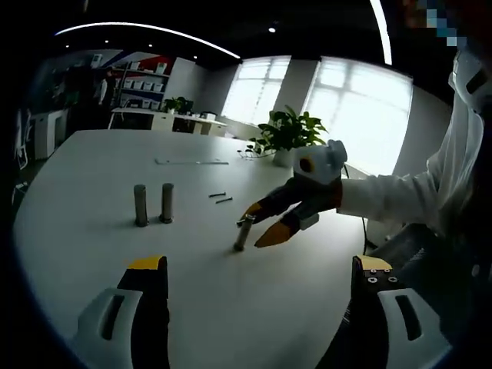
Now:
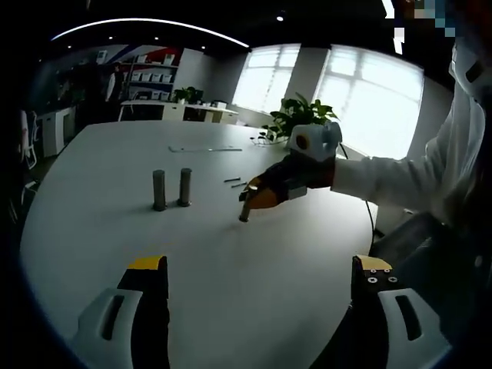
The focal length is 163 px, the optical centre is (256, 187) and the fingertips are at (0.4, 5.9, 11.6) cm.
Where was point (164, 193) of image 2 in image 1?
[146, 209]
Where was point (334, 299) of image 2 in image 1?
[328, 314]
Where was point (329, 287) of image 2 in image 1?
[322, 303]
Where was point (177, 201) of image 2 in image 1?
[160, 217]
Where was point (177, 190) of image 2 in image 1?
[159, 205]
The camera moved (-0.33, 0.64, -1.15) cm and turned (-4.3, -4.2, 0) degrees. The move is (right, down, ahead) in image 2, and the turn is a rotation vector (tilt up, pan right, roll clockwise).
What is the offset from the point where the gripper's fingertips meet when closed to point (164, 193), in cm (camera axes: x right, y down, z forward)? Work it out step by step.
Same point in image 1: (146, 209)
Lens distortion: too large to triangulate
Depth: about 23.2 cm
Right of the camera: about -14.7 cm
Down from the camera: about 0.9 cm
Offset = (right, down, depth) - fingertips = (-14.7, 0.9, 23.2) - (0.4, 5.9, 11.6) = (-15.1, -5.0, 11.6) cm
Would closing now pinch that exact spot? no
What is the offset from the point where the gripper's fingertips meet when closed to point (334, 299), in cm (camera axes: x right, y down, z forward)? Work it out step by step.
Same point in image 1: (328, 314)
Lens distortion: too large to triangulate
Depth: about 17.3 cm
Right of the camera: about 11.0 cm
Down from the camera: about 15.9 cm
Offset = (right, down, depth) - fingertips = (11.0, 15.9, 17.3) - (0.4, 5.9, 11.6) = (10.6, 10.0, 5.7) cm
Would closing now pinch that exact spot? no
